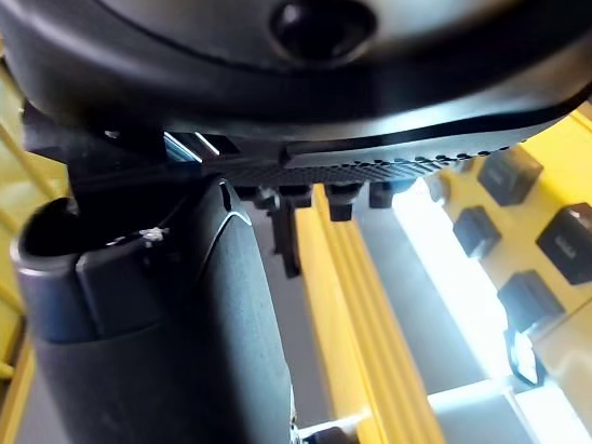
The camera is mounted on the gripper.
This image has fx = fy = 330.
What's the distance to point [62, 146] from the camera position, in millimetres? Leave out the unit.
65

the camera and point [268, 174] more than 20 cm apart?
No

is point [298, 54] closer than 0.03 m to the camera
No

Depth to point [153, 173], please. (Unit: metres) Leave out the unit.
0.06

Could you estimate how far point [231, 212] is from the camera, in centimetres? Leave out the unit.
7

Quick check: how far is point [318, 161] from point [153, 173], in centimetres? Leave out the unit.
4

